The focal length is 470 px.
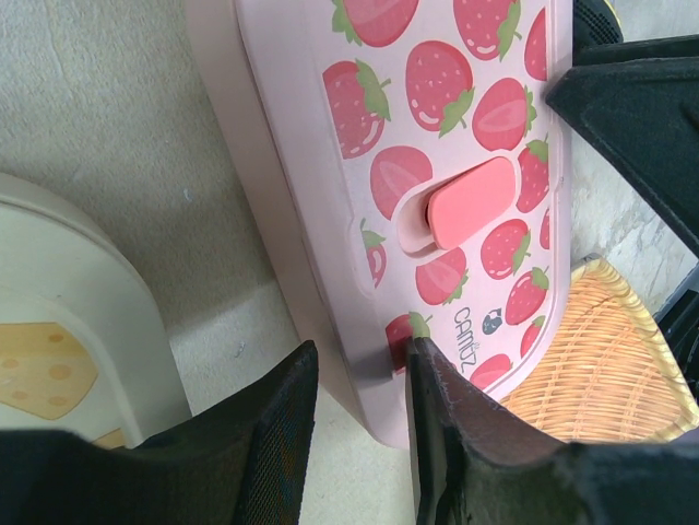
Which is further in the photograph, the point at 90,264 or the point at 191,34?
the point at 191,34

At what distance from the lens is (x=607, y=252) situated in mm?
308

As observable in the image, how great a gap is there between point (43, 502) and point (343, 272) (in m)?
0.092

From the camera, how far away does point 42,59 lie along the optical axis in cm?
11.9

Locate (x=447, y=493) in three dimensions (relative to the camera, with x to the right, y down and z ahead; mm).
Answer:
(17, 40, 79)

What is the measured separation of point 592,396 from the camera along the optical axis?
320mm

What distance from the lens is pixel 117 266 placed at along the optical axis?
3.75 inches

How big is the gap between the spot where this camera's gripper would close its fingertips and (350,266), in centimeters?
3.5

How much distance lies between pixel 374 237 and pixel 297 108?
3.9cm

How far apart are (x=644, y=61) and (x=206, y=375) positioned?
17.0 centimetres

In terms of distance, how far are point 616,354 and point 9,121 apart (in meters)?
0.341

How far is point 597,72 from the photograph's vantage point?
4.94 inches

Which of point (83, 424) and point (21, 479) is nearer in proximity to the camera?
point (21, 479)

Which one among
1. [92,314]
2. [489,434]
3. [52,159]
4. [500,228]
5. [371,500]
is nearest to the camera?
[489,434]

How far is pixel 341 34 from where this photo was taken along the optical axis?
0.339 ft

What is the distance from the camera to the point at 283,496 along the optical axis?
97mm

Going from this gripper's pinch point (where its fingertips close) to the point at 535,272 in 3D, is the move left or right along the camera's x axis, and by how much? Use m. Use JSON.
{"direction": "right", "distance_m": 0.064}

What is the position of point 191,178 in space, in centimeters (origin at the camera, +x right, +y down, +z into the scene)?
(-4.7, -2.5, 14.6)

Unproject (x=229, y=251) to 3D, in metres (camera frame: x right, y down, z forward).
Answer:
(-0.039, -0.004, 0.160)

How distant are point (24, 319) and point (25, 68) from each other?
0.067m

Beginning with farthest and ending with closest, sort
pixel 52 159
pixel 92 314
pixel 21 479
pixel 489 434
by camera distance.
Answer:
pixel 52 159
pixel 92 314
pixel 489 434
pixel 21 479

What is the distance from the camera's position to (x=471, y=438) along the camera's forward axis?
0.073 m

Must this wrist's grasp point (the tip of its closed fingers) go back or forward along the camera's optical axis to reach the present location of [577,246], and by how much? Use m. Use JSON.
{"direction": "forward", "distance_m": 0.136}

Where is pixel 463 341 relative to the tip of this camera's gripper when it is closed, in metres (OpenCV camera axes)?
(0.034, 0.002, 0.014)

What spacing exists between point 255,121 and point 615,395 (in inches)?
12.93

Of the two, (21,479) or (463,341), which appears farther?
(463,341)

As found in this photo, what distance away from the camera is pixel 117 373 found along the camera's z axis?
10.0 cm
